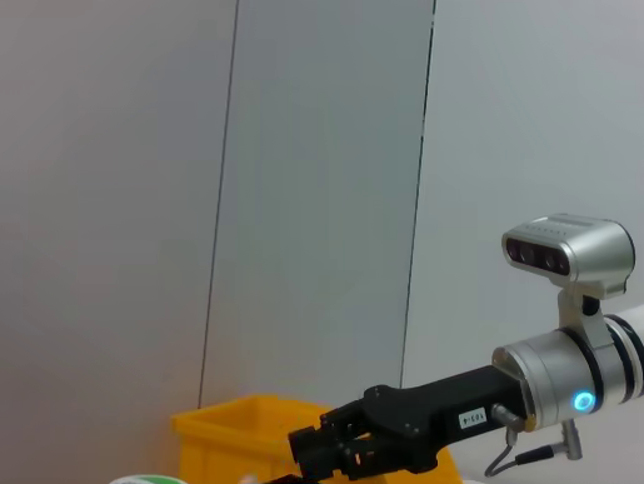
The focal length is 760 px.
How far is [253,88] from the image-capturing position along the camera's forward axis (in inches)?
28.18

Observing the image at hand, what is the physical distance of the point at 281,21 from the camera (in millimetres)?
746

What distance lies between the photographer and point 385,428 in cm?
48.4

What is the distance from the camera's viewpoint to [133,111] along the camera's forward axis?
0.591m

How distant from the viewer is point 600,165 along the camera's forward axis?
36.75 inches

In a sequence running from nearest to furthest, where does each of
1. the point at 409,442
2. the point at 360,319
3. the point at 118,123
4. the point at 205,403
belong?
the point at 409,442, the point at 118,123, the point at 205,403, the point at 360,319

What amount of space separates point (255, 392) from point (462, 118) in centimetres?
47.6

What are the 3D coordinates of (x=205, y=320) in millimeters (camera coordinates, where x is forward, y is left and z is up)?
(687, 105, -71)

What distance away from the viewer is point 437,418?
0.490 m

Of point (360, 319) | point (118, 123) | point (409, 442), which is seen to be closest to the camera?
point (409, 442)

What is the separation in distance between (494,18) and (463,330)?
0.411 meters

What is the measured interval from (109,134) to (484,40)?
0.598 m

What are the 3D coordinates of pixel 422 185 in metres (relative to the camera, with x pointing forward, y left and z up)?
(1.036, -0.136, 0.077)

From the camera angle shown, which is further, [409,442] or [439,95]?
[439,95]

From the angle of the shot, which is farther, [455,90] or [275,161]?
[455,90]

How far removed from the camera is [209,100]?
26.14 inches

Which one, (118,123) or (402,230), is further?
(402,230)

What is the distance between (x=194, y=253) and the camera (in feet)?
2.185

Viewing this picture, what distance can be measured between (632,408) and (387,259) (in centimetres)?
33.5

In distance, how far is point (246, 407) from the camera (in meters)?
0.712

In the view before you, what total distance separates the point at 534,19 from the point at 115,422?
2.327 ft

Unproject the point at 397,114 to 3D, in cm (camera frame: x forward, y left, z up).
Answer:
(96.7, -9.5, 16.3)

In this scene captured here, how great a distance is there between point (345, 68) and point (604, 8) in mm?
339
